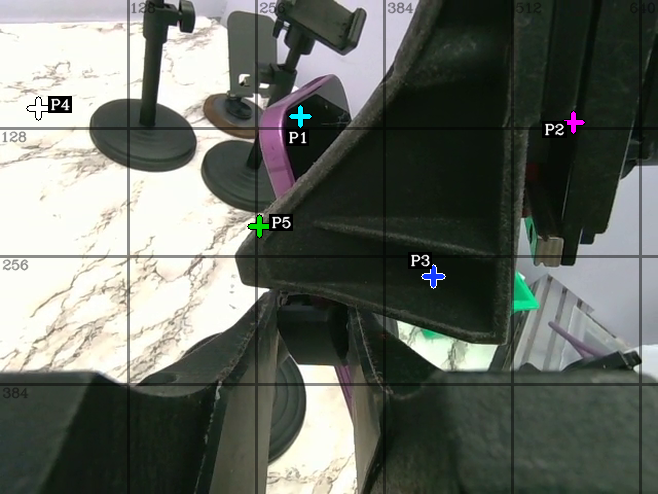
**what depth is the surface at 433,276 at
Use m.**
0.104

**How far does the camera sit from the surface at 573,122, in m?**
0.088

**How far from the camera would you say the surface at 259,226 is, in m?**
0.119

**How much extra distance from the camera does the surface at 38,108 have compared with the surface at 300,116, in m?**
0.306

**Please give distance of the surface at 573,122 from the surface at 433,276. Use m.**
0.047

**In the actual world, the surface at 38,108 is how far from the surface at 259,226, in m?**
0.454

